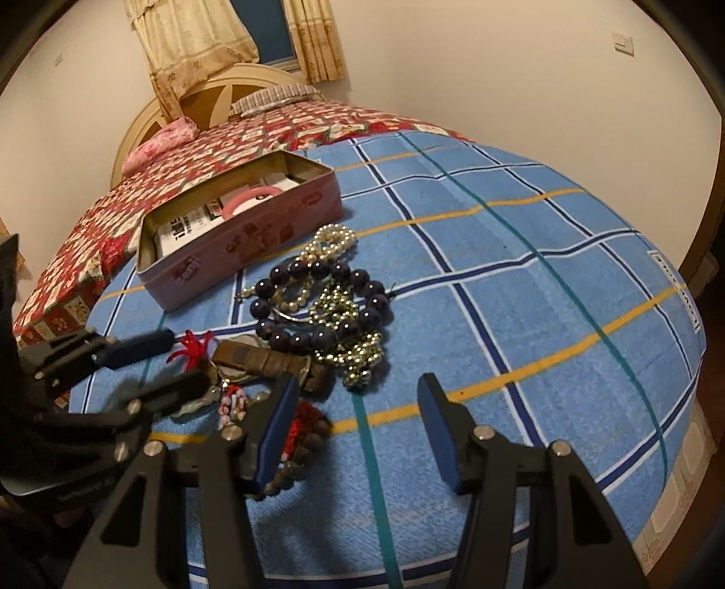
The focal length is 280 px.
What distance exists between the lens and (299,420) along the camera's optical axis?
4.80 inches

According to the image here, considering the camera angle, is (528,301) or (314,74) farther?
(314,74)

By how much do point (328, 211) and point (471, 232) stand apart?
0.13 metres

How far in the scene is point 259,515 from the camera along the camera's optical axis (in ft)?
0.32

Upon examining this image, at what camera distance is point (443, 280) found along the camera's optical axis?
178 mm

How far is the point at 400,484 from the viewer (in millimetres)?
101

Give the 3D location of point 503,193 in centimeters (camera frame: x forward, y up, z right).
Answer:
(23.5, 11.9, 15.3)

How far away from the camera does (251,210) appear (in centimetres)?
20.0

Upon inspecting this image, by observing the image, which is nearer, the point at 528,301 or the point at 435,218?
the point at 528,301

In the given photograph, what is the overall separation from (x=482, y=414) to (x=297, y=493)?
9.4 centimetres

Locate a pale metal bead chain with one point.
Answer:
[345, 308]

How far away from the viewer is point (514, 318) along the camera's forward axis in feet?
0.48

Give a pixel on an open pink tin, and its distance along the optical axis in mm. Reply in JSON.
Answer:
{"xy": [245, 254], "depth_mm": 220}

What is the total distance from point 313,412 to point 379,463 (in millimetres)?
40

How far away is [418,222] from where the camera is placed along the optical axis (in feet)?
0.74

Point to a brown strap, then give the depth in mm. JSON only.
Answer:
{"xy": [258, 356], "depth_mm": 146}

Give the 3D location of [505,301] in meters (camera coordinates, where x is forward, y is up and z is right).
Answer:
(0.157, 0.006, 0.096)

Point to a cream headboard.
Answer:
(150, 113)

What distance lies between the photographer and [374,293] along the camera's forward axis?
16.9 centimetres

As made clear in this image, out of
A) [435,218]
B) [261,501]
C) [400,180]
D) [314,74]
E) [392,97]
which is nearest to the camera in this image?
[261,501]

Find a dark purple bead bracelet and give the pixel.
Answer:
[297, 267]

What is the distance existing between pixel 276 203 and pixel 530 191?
25.3 cm
